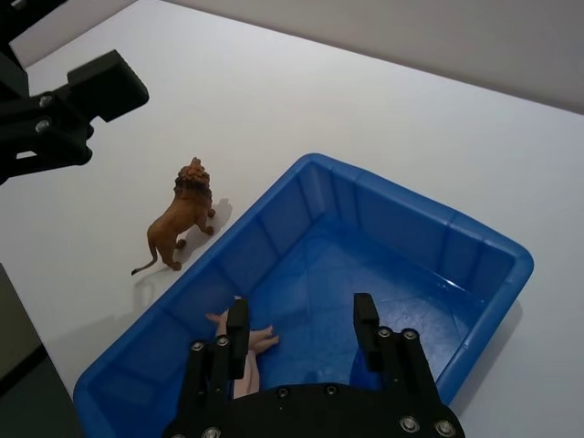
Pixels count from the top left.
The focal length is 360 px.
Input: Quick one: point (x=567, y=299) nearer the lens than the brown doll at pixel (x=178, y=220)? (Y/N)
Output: Y
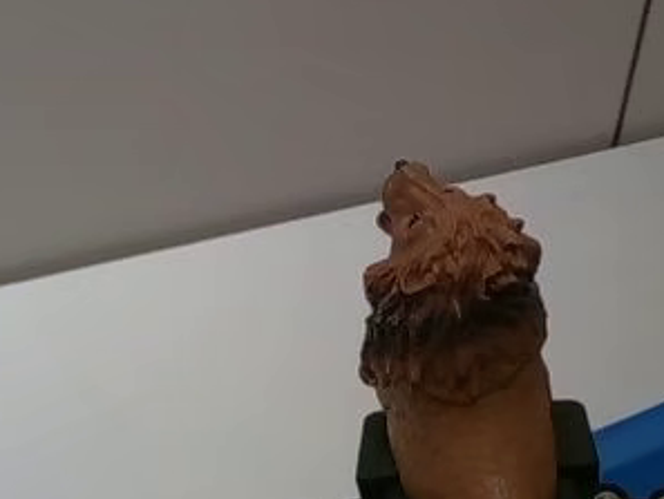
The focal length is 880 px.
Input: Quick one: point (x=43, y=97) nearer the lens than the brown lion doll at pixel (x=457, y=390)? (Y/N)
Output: N
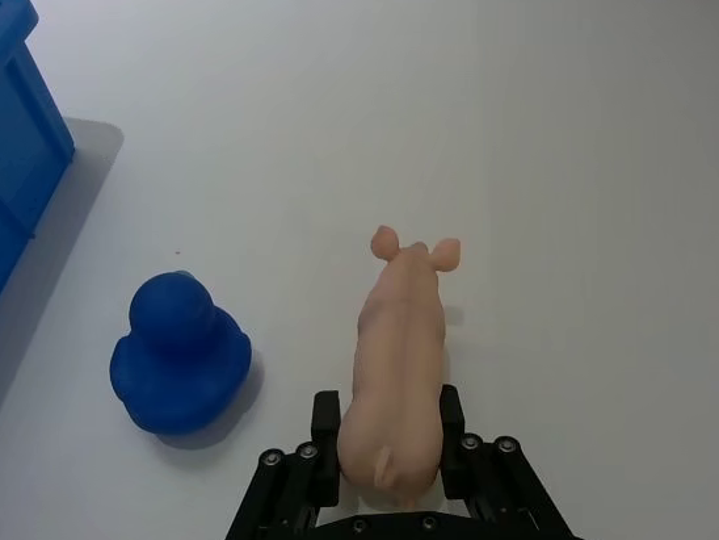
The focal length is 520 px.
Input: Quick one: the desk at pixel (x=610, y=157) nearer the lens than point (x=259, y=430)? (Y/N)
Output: N
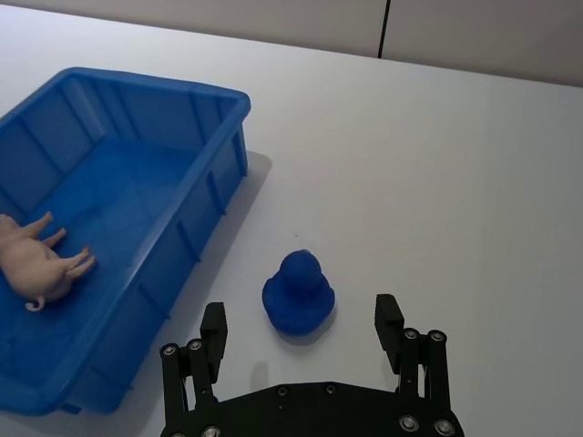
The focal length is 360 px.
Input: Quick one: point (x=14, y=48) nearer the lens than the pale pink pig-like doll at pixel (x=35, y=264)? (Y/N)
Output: N
